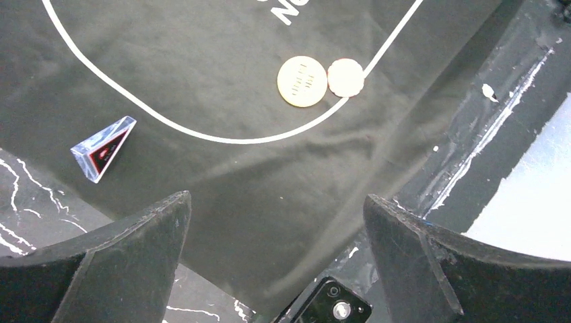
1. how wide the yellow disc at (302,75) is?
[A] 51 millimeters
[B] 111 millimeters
A
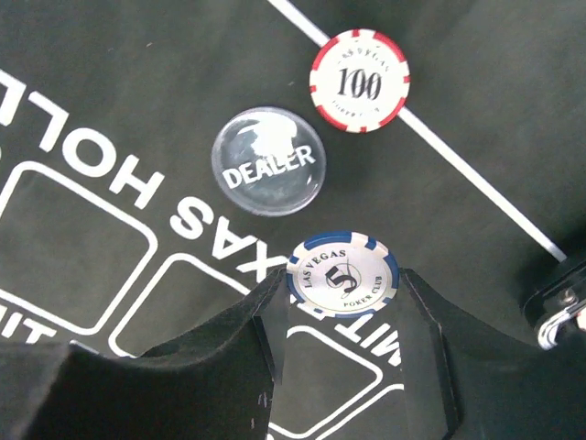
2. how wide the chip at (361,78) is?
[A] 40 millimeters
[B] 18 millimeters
A
